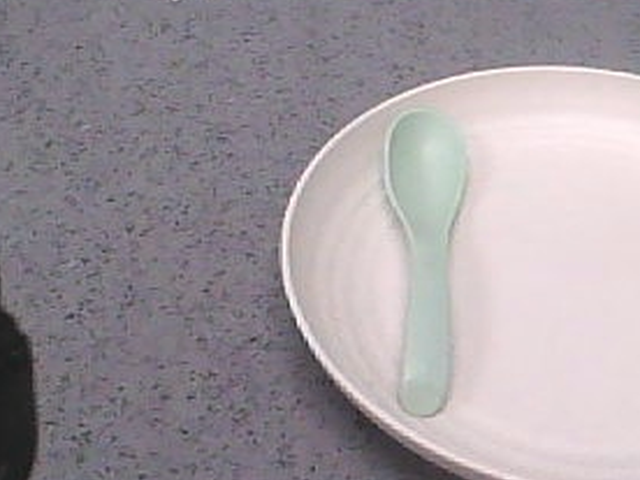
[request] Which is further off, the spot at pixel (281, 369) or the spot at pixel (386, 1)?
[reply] spot at pixel (386, 1)
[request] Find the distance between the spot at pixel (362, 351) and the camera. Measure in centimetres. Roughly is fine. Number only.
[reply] 40
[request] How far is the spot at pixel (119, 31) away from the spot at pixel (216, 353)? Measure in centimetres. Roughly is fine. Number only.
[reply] 23
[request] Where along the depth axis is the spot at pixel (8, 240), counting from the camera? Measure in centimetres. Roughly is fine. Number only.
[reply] 46
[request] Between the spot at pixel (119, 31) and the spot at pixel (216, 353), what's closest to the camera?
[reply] spot at pixel (216, 353)
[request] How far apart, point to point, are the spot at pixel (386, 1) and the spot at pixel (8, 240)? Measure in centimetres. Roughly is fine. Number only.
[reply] 24
